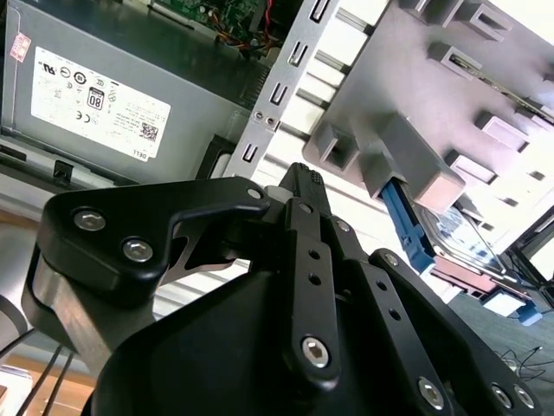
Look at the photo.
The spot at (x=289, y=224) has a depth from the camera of eleven centimetres.
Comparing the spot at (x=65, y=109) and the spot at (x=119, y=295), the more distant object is the spot at (x=65, y=109).
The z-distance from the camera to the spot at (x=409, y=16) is thirty centimetres.
